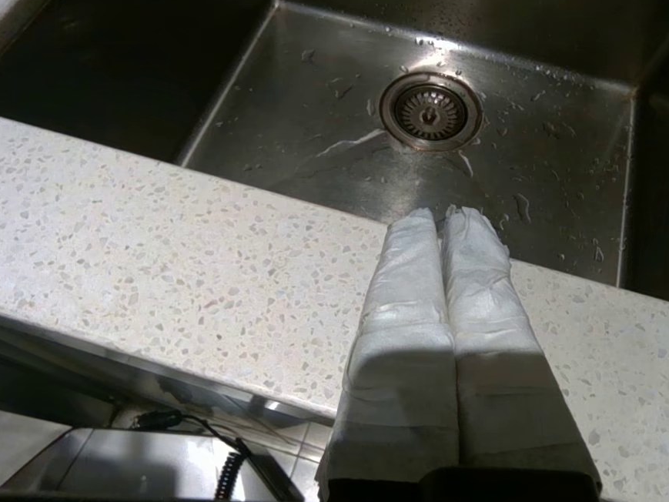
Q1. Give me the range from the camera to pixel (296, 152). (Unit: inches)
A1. approx. 21.7 in

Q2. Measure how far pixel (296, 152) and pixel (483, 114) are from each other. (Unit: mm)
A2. approx. 219 mm

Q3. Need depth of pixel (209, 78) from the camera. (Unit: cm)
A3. approx. 56.6 cm

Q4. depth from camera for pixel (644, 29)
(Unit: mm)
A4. approx. 500 mm

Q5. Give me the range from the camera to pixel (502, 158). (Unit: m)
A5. approx. 0.532 m

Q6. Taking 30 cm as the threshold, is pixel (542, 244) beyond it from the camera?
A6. yes

